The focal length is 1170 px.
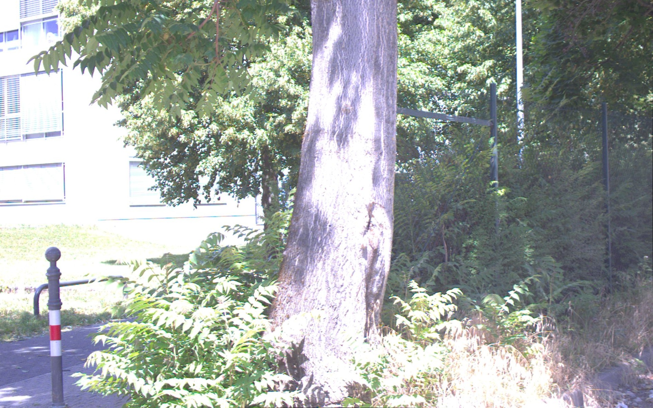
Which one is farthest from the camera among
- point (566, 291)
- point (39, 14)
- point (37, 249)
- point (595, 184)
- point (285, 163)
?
point (39, 14)

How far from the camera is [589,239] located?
34.0ft

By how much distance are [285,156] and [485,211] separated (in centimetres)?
1352

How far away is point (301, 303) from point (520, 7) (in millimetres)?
15657

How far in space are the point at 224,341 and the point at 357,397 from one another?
733 mm

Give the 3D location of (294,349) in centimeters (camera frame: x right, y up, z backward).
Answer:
(-15, -76, -594)

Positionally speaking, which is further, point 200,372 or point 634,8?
point 634,8

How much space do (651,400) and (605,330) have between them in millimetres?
1781

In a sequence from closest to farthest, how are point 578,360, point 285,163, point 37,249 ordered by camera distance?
point 578,360
point 285,163
point 37,249

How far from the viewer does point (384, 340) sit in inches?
248

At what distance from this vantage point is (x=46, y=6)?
40.0m

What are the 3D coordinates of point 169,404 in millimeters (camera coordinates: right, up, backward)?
(-779, -1021, -5860)

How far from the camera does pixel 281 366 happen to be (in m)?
5.94

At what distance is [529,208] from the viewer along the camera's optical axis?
9254 mm

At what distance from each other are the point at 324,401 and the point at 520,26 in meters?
15.7

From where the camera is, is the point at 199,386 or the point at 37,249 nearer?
the point at 199,386

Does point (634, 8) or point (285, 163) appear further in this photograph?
point (285, 163)

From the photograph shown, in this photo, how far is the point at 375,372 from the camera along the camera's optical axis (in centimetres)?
591

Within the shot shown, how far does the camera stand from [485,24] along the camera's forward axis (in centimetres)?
2109

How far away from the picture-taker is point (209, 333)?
5698 mm

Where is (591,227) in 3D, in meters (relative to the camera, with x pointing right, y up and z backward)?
(2.32, -0.24, -10.11)

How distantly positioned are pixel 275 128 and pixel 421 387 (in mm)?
15286

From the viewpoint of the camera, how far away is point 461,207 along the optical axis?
8.63 metres
